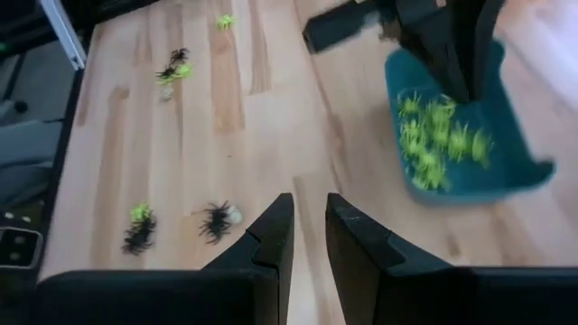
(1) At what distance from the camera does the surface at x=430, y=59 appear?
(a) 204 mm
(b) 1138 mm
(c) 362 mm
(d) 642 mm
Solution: a
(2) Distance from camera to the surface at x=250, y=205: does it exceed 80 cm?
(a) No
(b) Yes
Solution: a
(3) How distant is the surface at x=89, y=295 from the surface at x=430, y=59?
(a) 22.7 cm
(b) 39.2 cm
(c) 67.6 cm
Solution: a
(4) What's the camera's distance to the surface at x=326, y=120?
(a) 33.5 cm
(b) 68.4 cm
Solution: a
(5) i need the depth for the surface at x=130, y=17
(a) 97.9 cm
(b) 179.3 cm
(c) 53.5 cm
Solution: c
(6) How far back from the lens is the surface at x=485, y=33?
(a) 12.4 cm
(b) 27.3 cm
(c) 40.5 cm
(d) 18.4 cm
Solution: d
